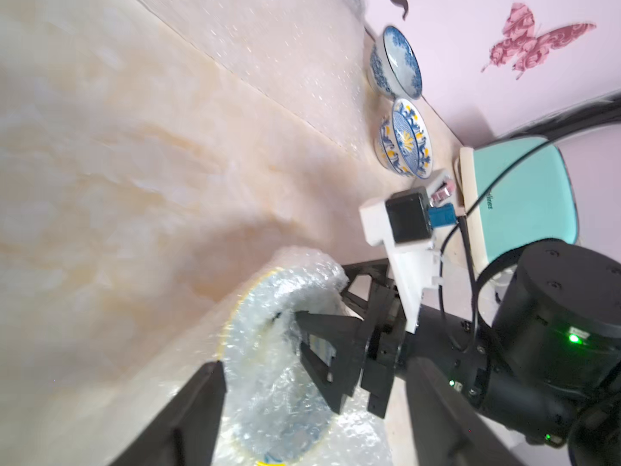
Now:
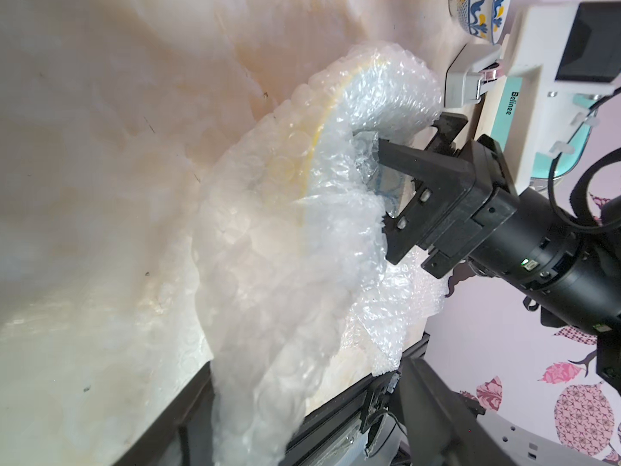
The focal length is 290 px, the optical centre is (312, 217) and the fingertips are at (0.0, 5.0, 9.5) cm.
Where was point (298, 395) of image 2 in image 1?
out of view
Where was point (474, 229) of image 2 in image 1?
[382, 370]
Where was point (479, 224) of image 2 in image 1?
[383, 365]
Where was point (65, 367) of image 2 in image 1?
out of view
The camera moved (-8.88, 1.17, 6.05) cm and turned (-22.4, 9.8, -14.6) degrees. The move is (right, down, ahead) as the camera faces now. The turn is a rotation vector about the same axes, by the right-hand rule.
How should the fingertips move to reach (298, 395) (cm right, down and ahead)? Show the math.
Same point in image 1: out of view, so can't triangulate
Estimated depth ≈ 8.0 cm
Right of the camera ≈ -0.4 cm
Down from the camera ≈ 4.6 cm
Offset = (right, down, depth) − fingertips = (-0.4, 4.6, 8.0) − (0.0, 5.0, 9.5) = (-0.4, -0.4, -1.5) cm
Is that point where the fingertips would close? maybe
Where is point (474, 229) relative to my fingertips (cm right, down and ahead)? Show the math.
Same point in image 1: (382, 370)
Lens distortion: small
Corrected for the turn = (382, 370) rotated by (22.4, -9.8, 14.6) degrees = (304, 249)
Shift in x = 304 − 474 = -170 px
Pixels from centre = 304 − 312 = -8 px
Depth = (focal length × move right − pixels from centre × move ahead) ÷ shift = (290 × (-8.88) − (-8) × 6.05) ÷ (-170) = (-2575.2 − (-48.4)) ÷ (-170) = -2526.8 ÷ (-170) = 14.9 cm
Right of the camera = (x − centre x) × depth ÷ focal length = (474 − 312) × 14.9 ÷ 290 = 8.3 cm
Down from the camera = (y − centre y) × depth ÷ focal length = (229 − 217) × 14.9 ÷ 290 = 0.6 cm
Offset = (right, down, depth) − fingertips = (8.3, 0.6, 14.9) − (0.0, 5.0, 9.5) = (8.3, -4.4, 5.4) cm
Is that point where the fingertips would close? no
